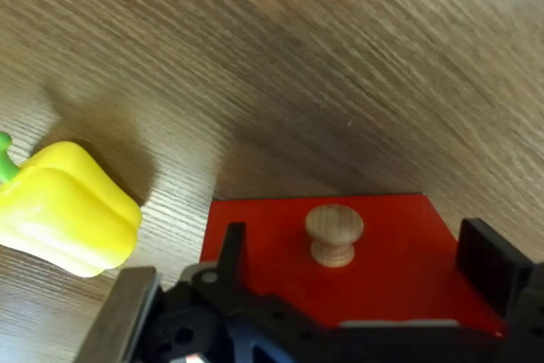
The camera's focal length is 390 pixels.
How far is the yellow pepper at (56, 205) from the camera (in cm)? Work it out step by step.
Real size ~ 5.3 cm
Endpoints: (36, 256), (80, 146)
Size in the image = sqrt((80 - 36)**2 + (256 - 146)**2) = 118 px
Distance from the camera = focal length * real size / size in the image = 390 * 5.3 / 118 = 17.5 cm
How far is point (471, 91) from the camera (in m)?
0.181
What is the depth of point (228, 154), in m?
0.197
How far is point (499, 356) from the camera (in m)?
0.075
